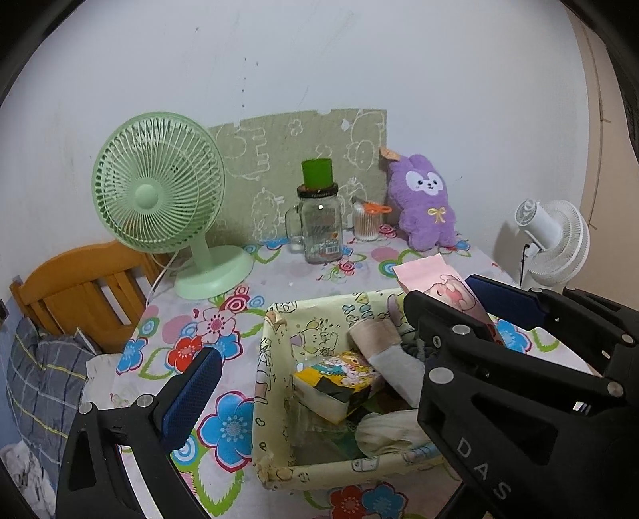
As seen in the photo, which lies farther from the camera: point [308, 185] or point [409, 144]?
Point [409, 144].
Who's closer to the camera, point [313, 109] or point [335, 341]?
Point [335, 341].
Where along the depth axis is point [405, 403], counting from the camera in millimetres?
~199 mm.
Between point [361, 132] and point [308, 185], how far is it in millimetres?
~209 mm.
